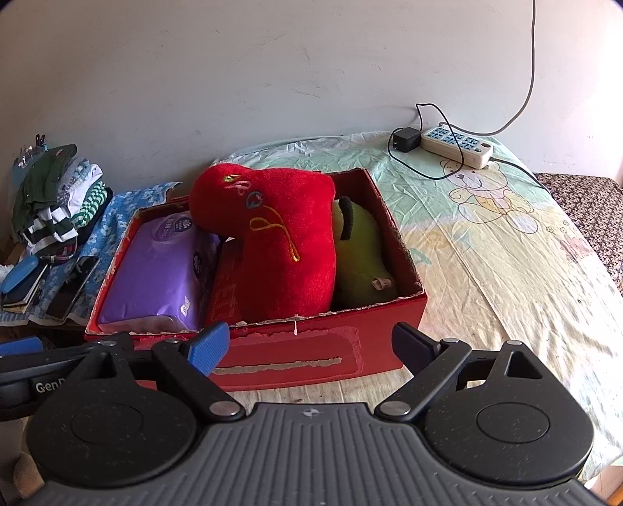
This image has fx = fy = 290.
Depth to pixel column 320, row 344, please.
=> 20.7 centimeters
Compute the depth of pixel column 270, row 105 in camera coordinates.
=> 60.2 centimeters
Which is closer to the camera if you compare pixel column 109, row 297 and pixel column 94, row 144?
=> pixel column 109, row 297
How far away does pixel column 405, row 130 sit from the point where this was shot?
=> 59.3 centimeters
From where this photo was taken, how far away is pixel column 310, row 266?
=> 20.6 centimeters
